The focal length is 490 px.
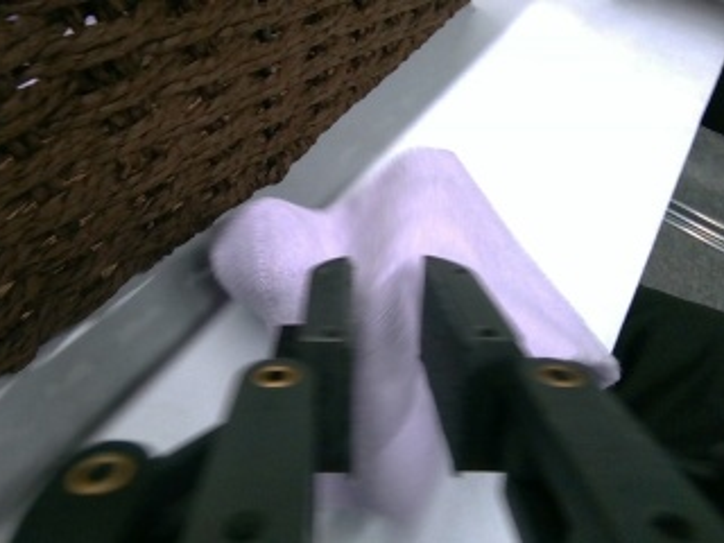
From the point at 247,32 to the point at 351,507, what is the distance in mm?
122

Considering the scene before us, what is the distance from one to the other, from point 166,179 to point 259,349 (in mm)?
55

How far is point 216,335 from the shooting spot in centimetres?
14.6

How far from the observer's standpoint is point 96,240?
12.2 centimetres

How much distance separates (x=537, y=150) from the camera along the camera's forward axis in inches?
8.85

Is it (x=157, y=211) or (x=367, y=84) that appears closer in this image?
(x=157, y=211)

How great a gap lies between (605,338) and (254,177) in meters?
0.134

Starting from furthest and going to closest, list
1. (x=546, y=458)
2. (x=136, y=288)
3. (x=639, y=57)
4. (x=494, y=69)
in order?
1. (x=639, y=57)
2. (x=494, y=69)
3. (x=136, y=288)
4. (x=546, y=458)

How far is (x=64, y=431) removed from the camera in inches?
4.83

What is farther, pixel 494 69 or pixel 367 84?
pixel 494 69

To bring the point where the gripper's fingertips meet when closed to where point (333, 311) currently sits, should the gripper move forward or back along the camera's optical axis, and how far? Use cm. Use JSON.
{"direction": "back", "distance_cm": 2.5}

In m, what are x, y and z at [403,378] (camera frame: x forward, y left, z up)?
(0.112, -0.009, -0.024)

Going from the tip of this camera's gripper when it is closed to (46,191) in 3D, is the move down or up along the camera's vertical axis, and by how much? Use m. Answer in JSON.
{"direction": "up", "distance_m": 0.024}

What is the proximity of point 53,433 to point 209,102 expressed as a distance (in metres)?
0.096

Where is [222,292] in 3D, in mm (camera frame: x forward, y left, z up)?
(155, 45, -7)

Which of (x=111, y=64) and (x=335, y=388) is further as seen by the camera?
(x=111, y=64)

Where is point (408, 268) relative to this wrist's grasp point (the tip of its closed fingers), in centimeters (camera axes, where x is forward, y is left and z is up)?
(1.6, -0.8, 0.7)

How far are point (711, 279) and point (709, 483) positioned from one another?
1.193 metres

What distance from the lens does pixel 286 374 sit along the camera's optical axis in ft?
0.235

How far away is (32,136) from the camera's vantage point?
0.301ft

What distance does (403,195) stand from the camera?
0.163m

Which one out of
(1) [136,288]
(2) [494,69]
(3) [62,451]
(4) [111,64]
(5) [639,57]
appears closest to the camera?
(4) [111,64]

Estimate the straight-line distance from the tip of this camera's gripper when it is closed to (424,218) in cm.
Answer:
5.0

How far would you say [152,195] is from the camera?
13.1cm

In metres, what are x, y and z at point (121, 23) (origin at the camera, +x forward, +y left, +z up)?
(0.095, 0.049, 0.050)

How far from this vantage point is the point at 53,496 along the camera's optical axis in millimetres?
51

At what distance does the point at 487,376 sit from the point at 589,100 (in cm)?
22.6
